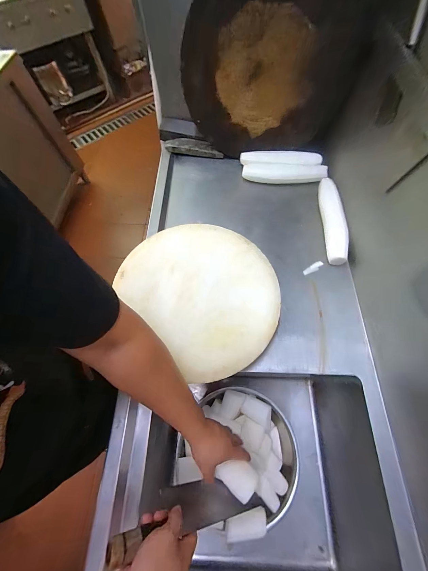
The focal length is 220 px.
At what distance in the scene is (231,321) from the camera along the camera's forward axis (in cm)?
50.4

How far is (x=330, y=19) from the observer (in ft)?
1.64

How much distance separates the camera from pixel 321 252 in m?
0.61

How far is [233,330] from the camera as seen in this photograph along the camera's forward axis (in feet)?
1.61

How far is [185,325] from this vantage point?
50.0cm

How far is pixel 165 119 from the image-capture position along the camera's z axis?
0.80 metres

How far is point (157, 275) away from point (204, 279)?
118 mm

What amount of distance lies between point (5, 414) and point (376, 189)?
902 millimetres

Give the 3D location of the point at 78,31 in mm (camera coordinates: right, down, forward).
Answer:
(-1082, -2021, 1753)

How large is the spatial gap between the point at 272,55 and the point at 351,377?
80.2 centimetres

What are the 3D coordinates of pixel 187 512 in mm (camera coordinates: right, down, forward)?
(-47, 397, 386)

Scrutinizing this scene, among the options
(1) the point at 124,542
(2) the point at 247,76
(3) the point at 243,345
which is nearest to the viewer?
(1) the point at 124,542

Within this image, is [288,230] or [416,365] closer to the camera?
[416,365]

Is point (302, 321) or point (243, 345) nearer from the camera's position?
point (243, 345)

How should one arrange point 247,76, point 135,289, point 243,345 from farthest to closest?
point 247,76
point 135,289
point 243,345

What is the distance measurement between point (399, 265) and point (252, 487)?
0.54 m

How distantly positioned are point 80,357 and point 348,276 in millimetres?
599

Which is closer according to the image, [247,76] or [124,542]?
[124,542]

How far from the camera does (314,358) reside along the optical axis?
1.629 ft

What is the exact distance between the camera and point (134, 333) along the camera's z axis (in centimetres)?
30.0

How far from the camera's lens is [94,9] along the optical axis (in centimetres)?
175.1

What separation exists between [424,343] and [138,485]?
2.135ft

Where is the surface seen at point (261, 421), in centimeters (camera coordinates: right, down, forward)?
(12.8, 36.9, 59.6)
